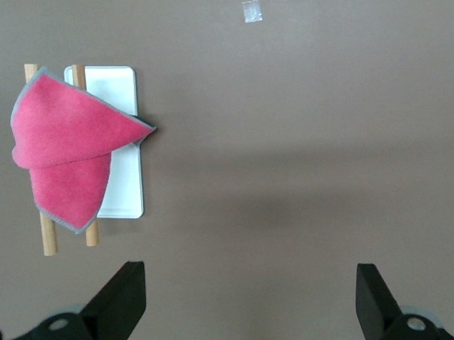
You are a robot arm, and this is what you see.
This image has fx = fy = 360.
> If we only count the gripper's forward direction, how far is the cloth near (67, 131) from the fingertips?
About 27.0 cm
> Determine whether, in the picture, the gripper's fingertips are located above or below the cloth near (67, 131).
Below
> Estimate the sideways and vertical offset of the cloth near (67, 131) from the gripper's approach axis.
Left by 24.1 cm, then up by 4.3 cm
